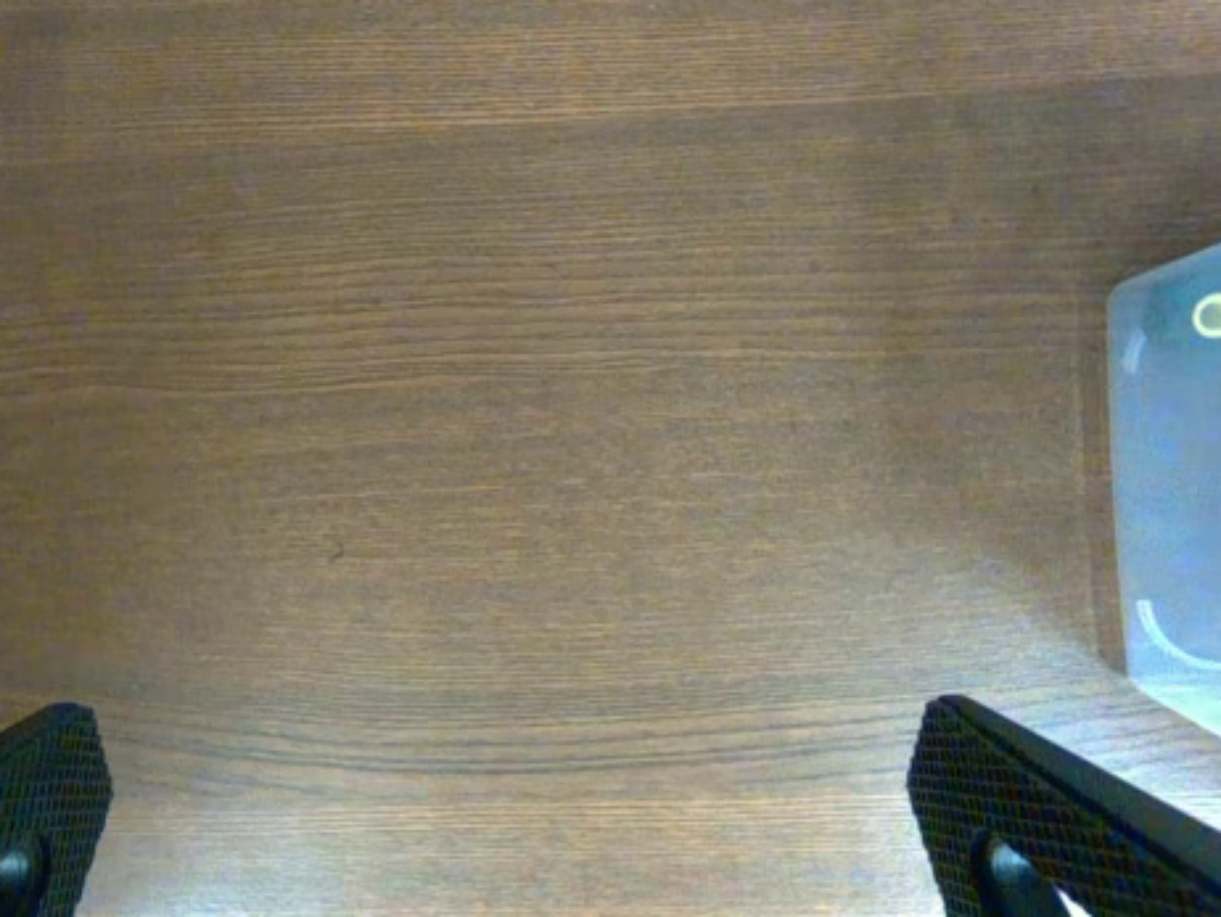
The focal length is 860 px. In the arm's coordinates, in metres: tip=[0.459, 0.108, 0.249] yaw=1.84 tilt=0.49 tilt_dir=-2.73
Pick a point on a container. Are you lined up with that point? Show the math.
Container: pixel (1219, 479)
Spot straight below the gripper: (560, 542)
Offset right in the picture ~ 0.227 m
Offset up in the picture ~ 0.028 m
Picture right, in the arm's axes = (cos(yaw), sin(yaw)) = (cos(1.84), sin(1.84)) = (-0.266, 0.964)
Picture up, in the arm's axes = (-sin(yaw), cos(yaw)) = (-0.964, -0.266)
Move = offset right * picture right + offset up * picture up = 0.227 * (-0.266, 0.964) + 0.028 * (-0.964, -0.266) = (-0.087, 0.211) m
Target = tip + move = (0.459, 0.108) + (-0.087, 0.211) = (0.372, 0.319) m
Length of the move = sqrt((-0.087)**2 + 0.211**2) = 0.228 m
Lined up (within 0.02 m)? 0.228 >= 0.02, so no
